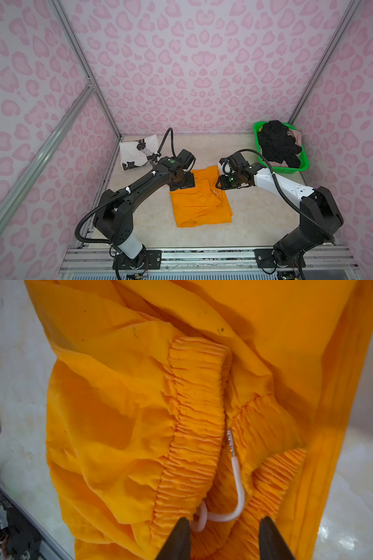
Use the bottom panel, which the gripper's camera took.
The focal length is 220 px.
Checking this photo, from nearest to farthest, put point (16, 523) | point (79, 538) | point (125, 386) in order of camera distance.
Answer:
point (125, 386)
point (79, 538)
point (16, 523)

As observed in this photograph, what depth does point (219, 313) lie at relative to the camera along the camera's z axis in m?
0.158

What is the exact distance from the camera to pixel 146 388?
165 millimetres

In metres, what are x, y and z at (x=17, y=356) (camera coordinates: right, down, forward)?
(-0.242, -0.090, 0.358)

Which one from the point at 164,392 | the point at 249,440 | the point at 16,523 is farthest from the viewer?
the point at 16,523

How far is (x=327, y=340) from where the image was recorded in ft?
0.397

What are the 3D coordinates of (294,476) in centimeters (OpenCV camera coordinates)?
(8.0, 3.9, 15.0)

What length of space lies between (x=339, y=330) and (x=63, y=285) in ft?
0.669

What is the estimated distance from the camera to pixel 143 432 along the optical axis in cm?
16.5

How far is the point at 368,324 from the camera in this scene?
118mm

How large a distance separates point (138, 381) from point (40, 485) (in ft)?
0.971

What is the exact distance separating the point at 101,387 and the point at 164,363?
7.0 cm

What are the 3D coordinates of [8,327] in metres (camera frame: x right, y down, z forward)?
(-0.258, -0.130, 0.362)

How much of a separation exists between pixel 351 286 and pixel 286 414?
0.268 ft

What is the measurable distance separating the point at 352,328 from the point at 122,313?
0.528ft

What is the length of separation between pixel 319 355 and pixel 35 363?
14.18 inches

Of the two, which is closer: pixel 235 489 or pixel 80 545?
pixel 235 489

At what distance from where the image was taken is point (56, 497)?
35.0 cm

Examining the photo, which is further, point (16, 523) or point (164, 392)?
point (16, 523)

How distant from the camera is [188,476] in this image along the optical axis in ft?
0.488

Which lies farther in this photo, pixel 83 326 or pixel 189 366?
pixel 83 326

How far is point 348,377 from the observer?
129mm

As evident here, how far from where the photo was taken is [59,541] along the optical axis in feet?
1.185
